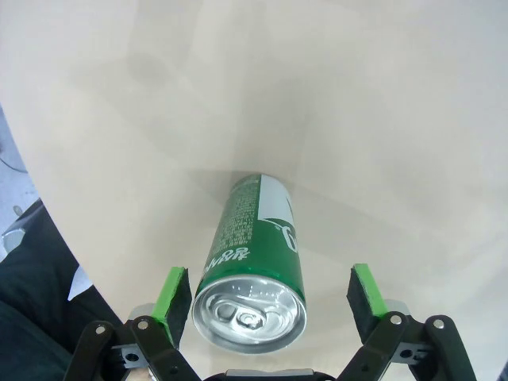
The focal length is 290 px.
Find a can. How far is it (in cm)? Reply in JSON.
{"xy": [249, 302], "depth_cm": 11.6}
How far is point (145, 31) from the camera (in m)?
0.19
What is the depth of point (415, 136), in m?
0.21
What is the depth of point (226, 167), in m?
0.23
